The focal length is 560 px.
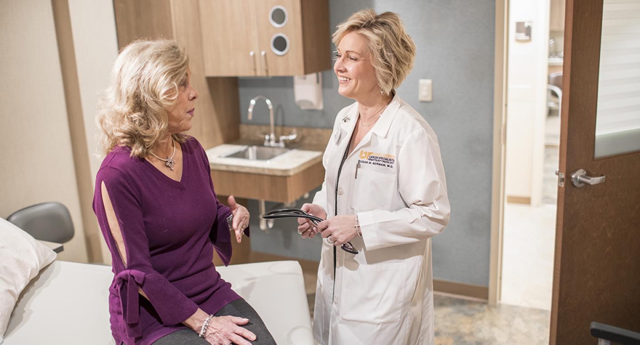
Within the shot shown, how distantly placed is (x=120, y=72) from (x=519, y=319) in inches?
97.8

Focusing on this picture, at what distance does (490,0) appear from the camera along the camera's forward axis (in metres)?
2.85

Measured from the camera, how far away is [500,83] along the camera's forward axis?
2.90 meters

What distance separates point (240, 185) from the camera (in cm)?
316

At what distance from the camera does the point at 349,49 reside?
177cm

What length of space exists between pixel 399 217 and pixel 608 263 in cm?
118

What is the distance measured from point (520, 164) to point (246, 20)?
9.20 feet

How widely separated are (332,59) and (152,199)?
81.4 inches

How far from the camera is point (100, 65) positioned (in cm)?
292

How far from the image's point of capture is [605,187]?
88.0 inches

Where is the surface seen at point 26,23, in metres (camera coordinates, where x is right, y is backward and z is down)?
(-1.34, -2.54, -0.68)

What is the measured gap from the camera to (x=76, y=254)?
2.96 m

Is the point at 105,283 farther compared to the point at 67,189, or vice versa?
the point at 67,189

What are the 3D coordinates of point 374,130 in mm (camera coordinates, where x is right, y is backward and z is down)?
(175, -1786, -134)

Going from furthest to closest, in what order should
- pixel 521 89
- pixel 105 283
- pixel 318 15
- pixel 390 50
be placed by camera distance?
pixel 521 89
pixel 318 15
pixel 105 283
pixel 390 50

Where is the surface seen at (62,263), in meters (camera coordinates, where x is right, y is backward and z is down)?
(-1.03, -2.22, 0.37)

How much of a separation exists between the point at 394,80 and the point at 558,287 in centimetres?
115

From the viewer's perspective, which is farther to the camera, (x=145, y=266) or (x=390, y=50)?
(x=390, y=50)

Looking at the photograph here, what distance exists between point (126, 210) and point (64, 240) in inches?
56.3

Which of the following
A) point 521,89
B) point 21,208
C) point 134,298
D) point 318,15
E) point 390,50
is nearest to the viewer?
point 134,298

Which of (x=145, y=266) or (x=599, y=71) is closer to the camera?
(x=145, y=266)

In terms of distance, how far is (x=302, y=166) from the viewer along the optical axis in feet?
10.2

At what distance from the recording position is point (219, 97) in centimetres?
352
